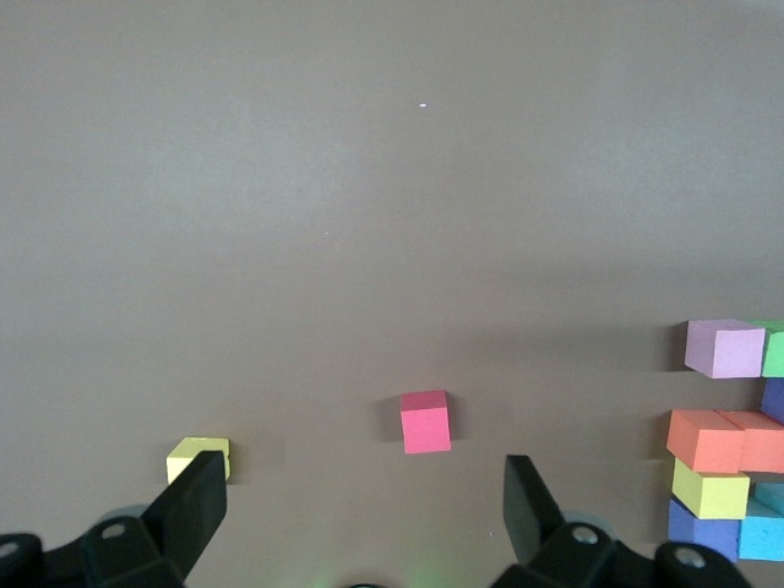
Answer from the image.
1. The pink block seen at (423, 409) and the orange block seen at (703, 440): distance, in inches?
14.3
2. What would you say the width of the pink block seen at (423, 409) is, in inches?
2.3
